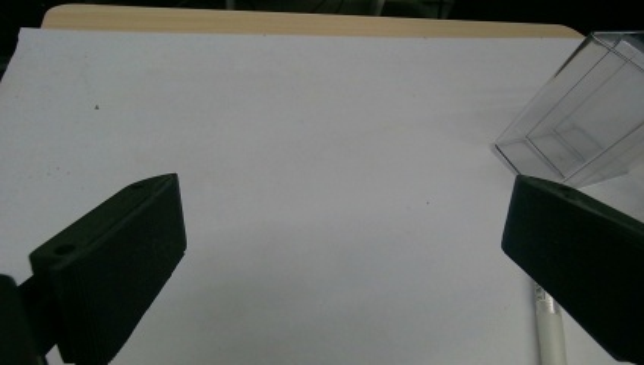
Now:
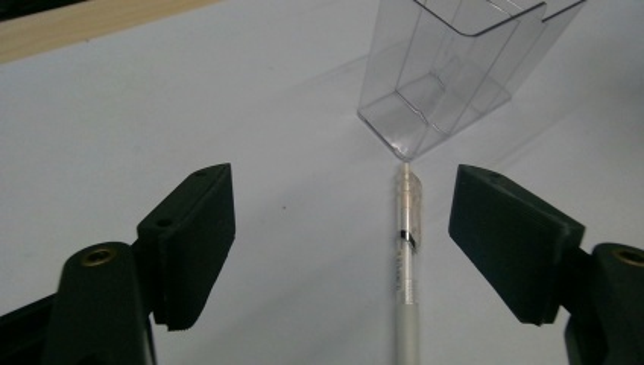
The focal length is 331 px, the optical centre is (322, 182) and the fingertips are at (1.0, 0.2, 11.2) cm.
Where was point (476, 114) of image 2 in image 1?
[599, 177]
